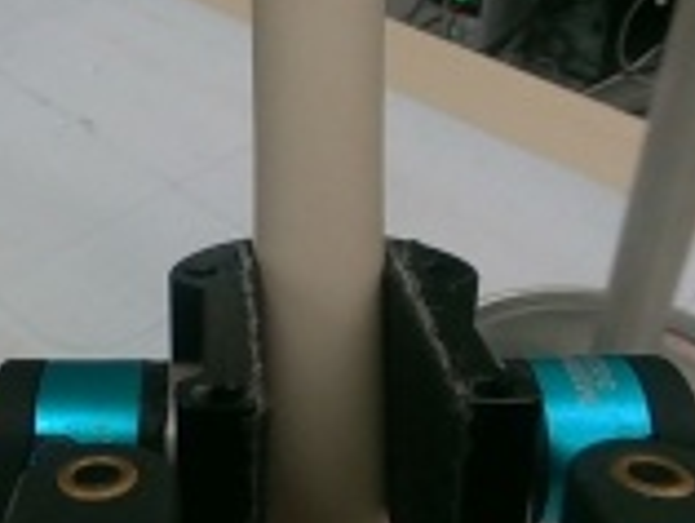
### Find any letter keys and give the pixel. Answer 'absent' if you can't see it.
absent

### Checking: how far is the stem at (320, 378) from my camera right now (m)? Answer 'absent' if you can't see it.
0.100 metres

### Based on this photo, what's the distance between point (50, 73) and point (675, 321) (m)?
0.345 metres

### Estimate depth: point (267, 321). [m]
0.100 metres

